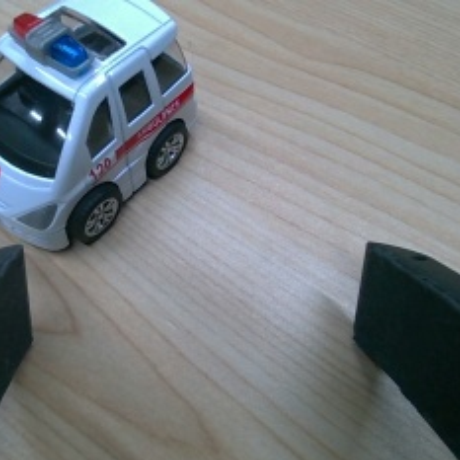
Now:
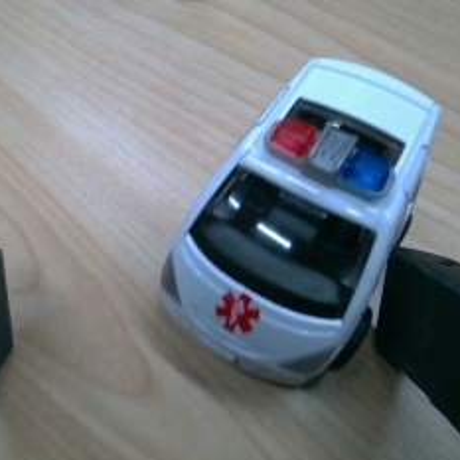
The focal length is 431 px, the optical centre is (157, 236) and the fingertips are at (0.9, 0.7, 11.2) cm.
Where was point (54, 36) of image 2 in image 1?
out of view
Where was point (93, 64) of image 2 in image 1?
out of view
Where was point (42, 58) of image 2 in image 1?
out of view
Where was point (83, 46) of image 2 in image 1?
out of view
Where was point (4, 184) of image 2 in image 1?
out of view
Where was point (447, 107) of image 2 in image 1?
[253, 30]
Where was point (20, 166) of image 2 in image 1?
out of view
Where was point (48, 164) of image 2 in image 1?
out of view
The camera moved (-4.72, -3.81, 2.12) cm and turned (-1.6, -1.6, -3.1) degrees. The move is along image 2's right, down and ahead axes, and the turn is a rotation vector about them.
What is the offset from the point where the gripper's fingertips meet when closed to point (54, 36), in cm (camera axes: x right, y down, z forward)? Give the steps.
Match in image 1: out of view, so can't triangulate
Depth by eye ≈ 15.0 cm
Right of the camera = (x − centre x) × depth ÷ focal length = (54 − 157) × 15.0 ÷ 431 = -3.6 cm
Down from the camera = (y − centre y) × depth ÷ focal length = (36 − 236) × 15.0 ÷ 431 = -7.0 cm
Offset = (right, down, depth) − fingertips = (-3.6, -7.0, 15.0) − (0.9, 0.7, 11.2) = (-4.5, -7.7, 3.8) cm
Between the fingers? no
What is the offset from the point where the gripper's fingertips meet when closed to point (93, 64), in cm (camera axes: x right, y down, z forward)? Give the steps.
Match in image 1: out of view, so can't triangulate
Depth by eye ≈ 14.4 cm
Right of the camera = (x − centre x) × depth ÷ focal length = (93 − 157) × 14.4 ÷ 431 = -2.1 cm
Down from the camera = (y − centre y) × depth ÷ focal length = (64 − 236) × 14.4 ÷ 431 = -5.7 cm
Offset = (right, down, depth) − fingertips = (-2.1, -5.7, 14.4) − (0.9, 0.7, 11.2) = (-3.0, -6.4, 3.2) cm
Between the fingers? no
